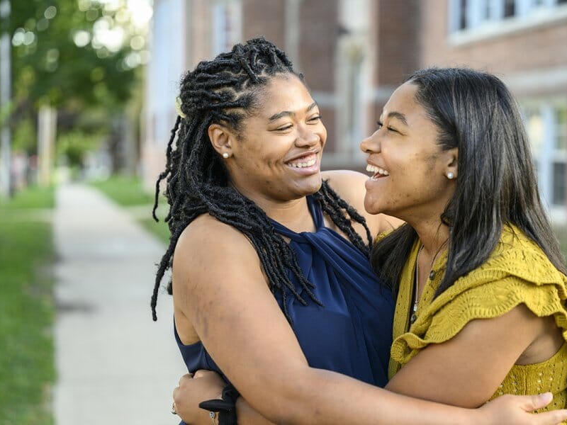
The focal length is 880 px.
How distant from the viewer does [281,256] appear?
250 centimetres

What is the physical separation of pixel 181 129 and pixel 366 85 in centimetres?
1647

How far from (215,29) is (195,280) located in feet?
71.7

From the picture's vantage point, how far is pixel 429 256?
101 inches

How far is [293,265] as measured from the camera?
2494 millimetres

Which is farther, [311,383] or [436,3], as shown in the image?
[436,3]

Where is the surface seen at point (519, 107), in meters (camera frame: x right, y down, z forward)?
(0.62, -0.28, 2.32)

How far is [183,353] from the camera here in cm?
261

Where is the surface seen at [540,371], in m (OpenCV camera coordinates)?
(0.63, 0.39, 2.16)

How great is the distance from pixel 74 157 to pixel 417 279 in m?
70.9

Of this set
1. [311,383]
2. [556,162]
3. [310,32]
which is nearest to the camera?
[311,383]

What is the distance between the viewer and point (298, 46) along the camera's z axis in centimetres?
2181

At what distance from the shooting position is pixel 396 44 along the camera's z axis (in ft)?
59.0

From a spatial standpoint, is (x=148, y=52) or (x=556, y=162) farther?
(x=148, y=52)

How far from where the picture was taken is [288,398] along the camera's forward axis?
2.13 meters

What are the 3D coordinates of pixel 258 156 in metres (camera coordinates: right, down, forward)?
(-0.07, -0.16, 2.57)

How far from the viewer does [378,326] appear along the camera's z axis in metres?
2.55

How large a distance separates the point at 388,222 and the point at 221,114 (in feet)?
2.59

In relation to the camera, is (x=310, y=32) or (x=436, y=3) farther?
(x=310, y=32)

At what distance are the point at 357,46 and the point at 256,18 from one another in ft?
8.80

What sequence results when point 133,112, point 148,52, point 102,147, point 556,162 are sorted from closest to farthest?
point 556,162
point 148,52
point 133,112
point 102,147

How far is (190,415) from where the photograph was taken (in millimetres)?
2590

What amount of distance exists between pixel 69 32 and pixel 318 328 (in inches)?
556
